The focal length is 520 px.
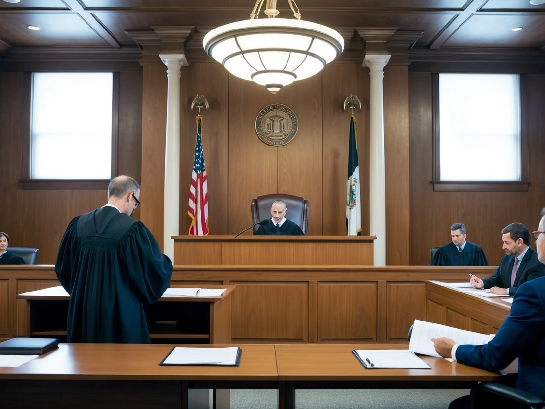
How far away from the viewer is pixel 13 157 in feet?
26.5

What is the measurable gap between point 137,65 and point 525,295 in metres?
7.39

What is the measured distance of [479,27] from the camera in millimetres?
7282

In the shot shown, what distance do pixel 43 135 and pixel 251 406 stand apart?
623 cm

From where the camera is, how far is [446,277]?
5099mm

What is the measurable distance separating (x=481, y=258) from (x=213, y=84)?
4.56 m

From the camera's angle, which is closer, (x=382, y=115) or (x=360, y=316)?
(x=360, y=316)

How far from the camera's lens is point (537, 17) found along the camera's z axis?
6865 mm

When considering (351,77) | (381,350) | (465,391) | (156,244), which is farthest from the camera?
(351,77)

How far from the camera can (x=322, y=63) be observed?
460 cm

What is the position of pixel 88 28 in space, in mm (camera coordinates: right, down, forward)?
(-2628, -2506, 7344)

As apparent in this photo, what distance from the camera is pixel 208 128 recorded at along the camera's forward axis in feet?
25.9

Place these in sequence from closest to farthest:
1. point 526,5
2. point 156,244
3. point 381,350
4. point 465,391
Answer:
1. point 381,350
2. point 156,244
3. point 465,391
4. point 526,5

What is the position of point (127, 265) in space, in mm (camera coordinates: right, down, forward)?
(-785, 331, 2789)

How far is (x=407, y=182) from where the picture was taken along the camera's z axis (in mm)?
7631

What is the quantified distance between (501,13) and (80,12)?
18.1 feet

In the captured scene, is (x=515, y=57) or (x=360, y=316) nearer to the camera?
(x=360, y=316)

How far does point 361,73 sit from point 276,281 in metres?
4.28

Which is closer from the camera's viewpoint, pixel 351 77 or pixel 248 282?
pixel 248 282

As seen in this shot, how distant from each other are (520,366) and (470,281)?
258 cm

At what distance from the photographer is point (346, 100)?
7530 mm

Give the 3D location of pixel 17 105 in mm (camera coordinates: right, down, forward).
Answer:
(-4024, -1555, 8121)

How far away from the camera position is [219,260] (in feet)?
17.4
